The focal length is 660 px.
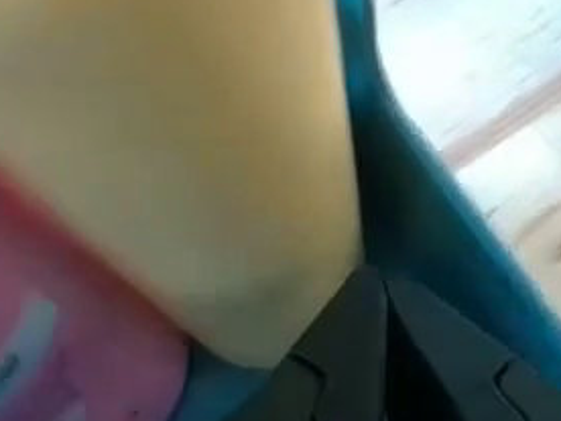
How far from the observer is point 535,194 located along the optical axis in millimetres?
171

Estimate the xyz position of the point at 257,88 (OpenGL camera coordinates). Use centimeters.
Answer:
(-0.2, 1.3, -6.9)

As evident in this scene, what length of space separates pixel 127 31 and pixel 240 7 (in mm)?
11

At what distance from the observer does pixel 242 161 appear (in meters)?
0.077

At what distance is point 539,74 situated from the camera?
185mm

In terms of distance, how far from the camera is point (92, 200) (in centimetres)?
7.8

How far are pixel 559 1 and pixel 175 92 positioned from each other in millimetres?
170

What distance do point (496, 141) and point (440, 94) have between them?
2.2cm

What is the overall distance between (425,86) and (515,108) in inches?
1.03

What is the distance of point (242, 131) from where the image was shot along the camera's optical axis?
7.2cm

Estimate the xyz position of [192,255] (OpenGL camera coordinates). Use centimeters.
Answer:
(-1.2, -0.6, -9.3)

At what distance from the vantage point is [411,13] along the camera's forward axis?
201mm

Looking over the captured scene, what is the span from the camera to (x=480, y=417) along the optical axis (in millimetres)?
61

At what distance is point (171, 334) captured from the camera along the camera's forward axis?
0.148 metres

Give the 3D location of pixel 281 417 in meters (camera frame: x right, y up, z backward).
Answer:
(0.000, -0.019, -0.061)

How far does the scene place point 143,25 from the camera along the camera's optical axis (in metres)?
0.055
